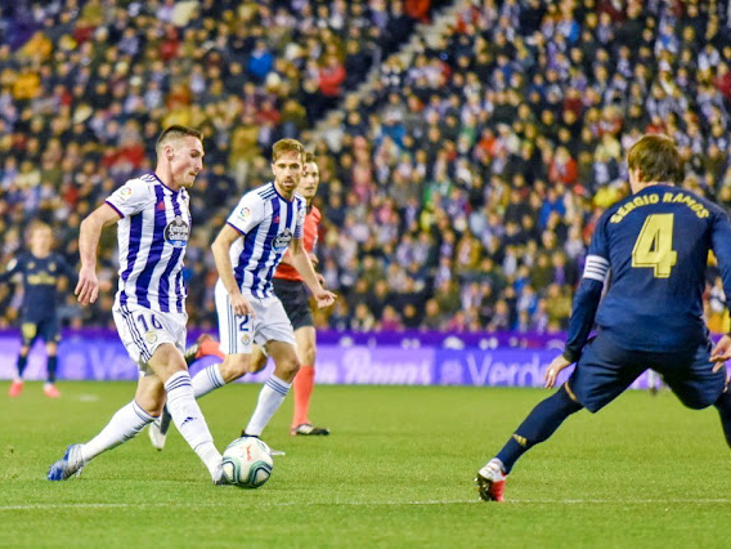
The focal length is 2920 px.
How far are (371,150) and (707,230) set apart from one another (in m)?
36.1

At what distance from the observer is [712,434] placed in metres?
27.5

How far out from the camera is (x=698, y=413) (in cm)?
3481

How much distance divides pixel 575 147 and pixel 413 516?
3301 cm

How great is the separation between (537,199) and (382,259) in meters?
3.15

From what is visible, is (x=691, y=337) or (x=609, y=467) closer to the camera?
(x=691, y=337)

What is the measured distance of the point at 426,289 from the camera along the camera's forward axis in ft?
154

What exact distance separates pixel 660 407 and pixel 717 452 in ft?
42.9

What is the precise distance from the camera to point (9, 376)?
50.3 metres

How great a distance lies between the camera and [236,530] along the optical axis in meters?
13.6

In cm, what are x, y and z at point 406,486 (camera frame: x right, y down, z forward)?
(25, 130, 1794)

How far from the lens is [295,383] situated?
2684cm

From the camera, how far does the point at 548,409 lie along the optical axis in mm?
15726

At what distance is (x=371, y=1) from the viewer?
55719mm

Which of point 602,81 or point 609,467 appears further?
point 602,81

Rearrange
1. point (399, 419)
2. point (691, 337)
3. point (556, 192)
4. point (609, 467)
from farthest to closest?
point (556, 192) → point (399, 419) → point (609, 467) → point (691, 337)

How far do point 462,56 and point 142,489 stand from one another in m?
35.6

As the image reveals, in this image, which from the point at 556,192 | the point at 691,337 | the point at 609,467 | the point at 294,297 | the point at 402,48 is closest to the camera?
the point at 691,337

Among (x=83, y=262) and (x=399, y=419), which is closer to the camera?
(x=83, y=262)

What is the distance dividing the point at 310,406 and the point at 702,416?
17.3 ft

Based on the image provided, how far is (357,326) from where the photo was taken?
47.6m

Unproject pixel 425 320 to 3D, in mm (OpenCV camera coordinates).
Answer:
(962, 734, 46906)

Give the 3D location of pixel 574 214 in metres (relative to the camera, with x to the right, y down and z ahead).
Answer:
(3.24, -0.93, 45.22)
